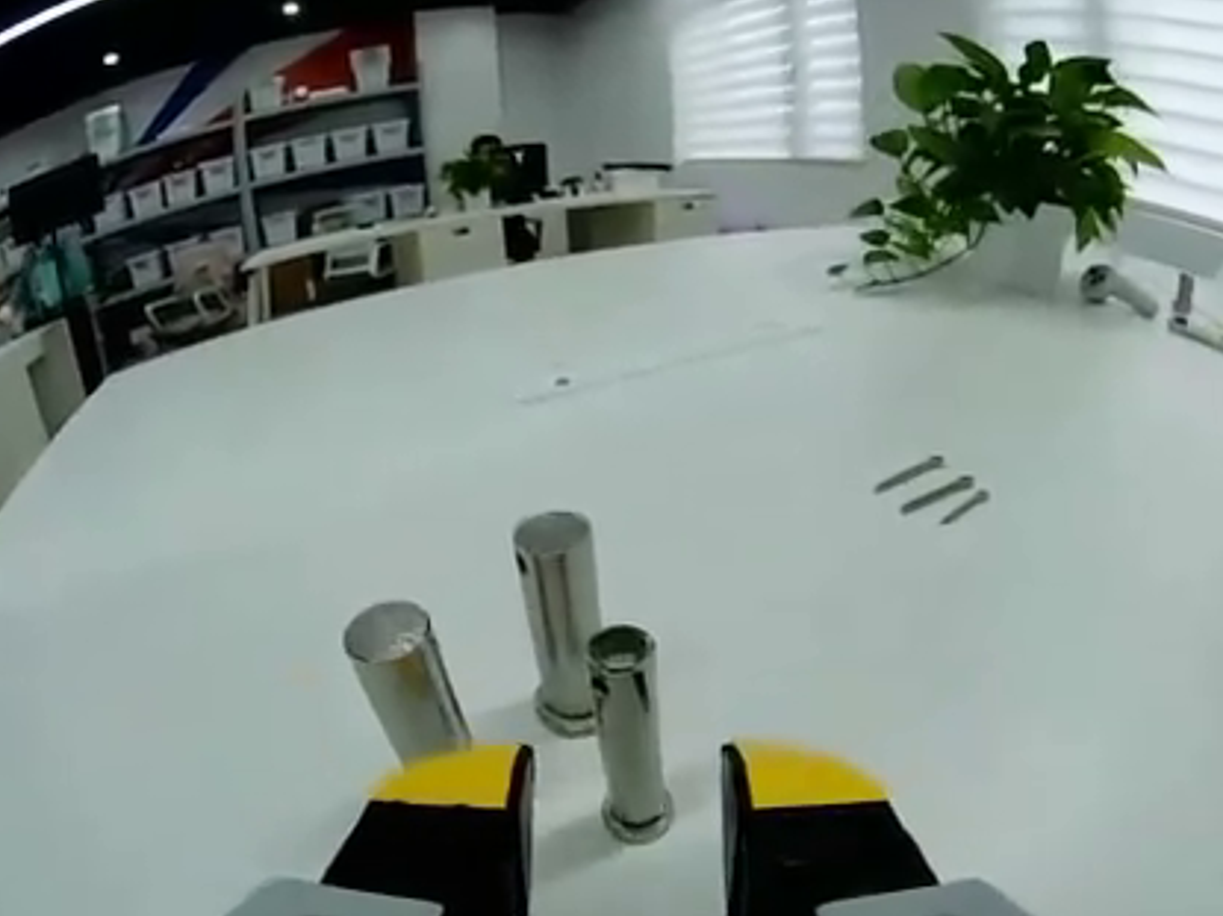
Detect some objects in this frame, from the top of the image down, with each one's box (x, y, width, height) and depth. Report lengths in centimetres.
- green potted plant: [831, 32, 333, 263], 58.9 cm
- white storage bin: [371, 118, 39, 38], 428.8 cm
- white storage bin: [330, 127, 38, 35], 416.0 cm
- green potted plant: [442, 133, 71, 76], 301.8 cm
- white storage bin: [248, 144, 38, 36], 388.1 cm
- white storage bin: [200, 156, 36, 41], 374.1 cm
- white storage bin: [389, 186, 38, 32], 458.7 cm
- white storage bin: [348, 189, 41, 38], 443.4 cm
- white storage bin: [124, 250, 44, 39], 369.2 cm
- silver metal cylinder: [513, 512, 88, 224], 14.6 cm
- silver metal cylinder: [342, 601, 130, 165], 11.6 cm
- silver metal cylinder: [586, 624, 86, 218], 11.5 cm

